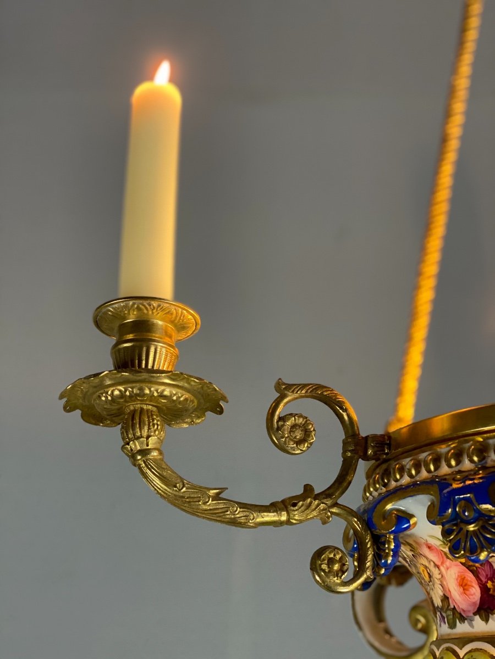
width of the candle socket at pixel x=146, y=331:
42 mm
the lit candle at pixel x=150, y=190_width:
22 mm
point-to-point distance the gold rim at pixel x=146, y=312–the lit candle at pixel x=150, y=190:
54 mm
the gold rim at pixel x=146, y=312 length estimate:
46 mm
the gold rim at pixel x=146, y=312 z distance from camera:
513 mm
